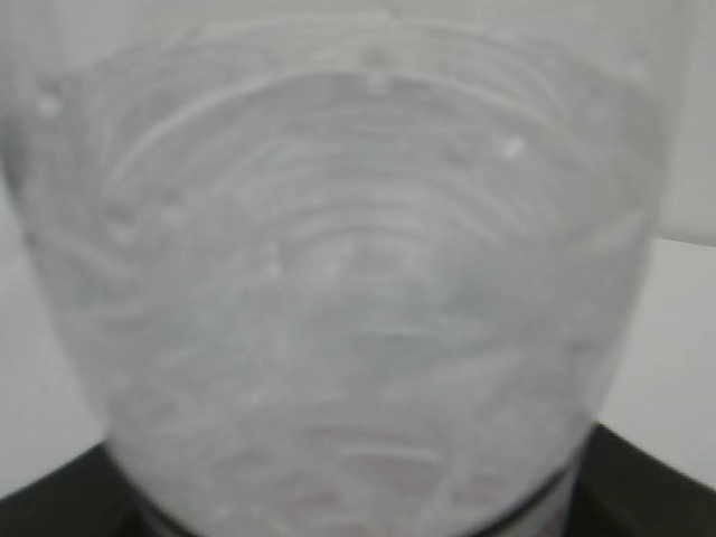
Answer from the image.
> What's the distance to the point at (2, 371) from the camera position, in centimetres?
It's about 32.8 centimetres away.
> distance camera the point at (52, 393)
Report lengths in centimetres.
31.4 centimetres from the camera.
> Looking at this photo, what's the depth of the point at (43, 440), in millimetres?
287 millimetres, roughly.
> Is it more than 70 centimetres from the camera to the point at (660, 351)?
No.
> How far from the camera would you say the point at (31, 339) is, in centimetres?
That's 35.1 centimetres.
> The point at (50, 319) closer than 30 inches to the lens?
Yes.
